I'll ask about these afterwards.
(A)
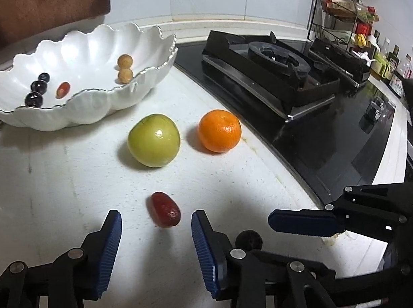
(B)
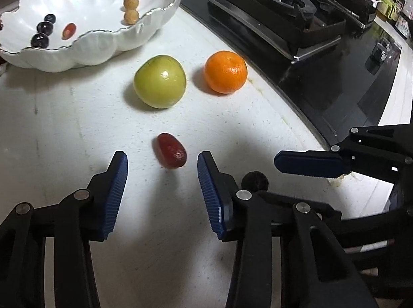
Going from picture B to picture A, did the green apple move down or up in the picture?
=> Down.
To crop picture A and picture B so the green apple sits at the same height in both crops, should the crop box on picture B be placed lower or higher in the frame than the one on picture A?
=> Higher.
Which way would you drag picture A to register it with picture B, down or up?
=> Up.
